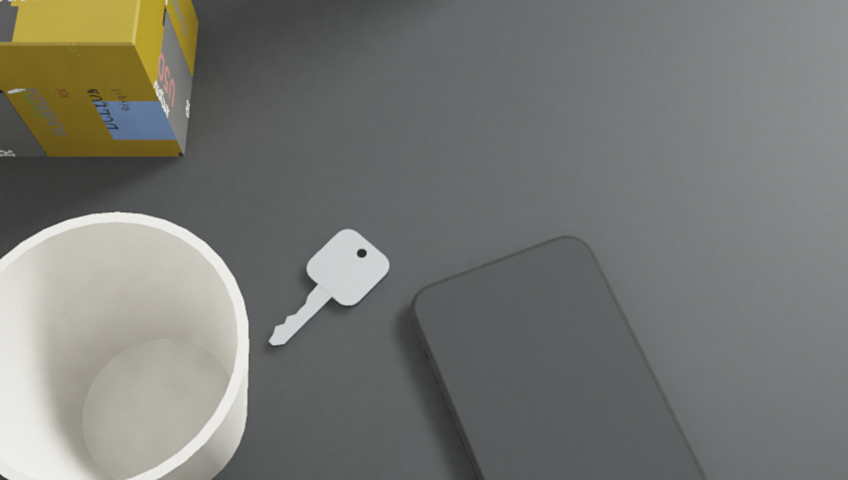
Q: What's the depth to point (59, 216) (millimetres)?
A: About 404 mm.
Q: Please report the distance between the lens and the key at (337, 280). Use millimetres.
A: I'd say 389 mm.
Q: Range to point (797, 222) (millimetres)?
A: Roughly 401 mm.
Q: I need to know if point (485, 361) is closer than 300 mm to the camera.
A: no
